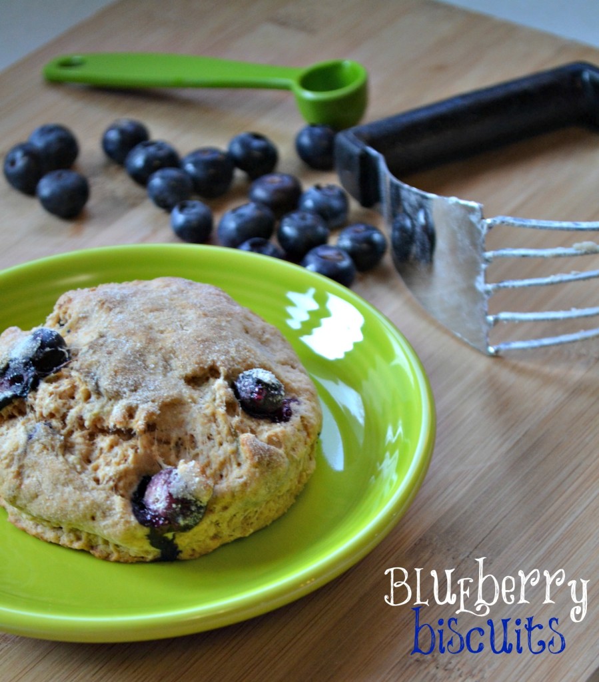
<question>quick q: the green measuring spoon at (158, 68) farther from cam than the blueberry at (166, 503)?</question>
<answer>Yes</answer>
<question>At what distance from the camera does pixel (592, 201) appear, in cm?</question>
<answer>36.8 cm</answer>
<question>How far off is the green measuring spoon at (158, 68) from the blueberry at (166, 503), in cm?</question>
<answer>20.2 cm</answer>
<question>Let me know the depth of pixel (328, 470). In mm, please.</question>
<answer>290 mm</answer>
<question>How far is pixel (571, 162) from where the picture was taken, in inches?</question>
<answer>15.1 in</answer>
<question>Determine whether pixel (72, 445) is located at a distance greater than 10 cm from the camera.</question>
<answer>Yes</answer>
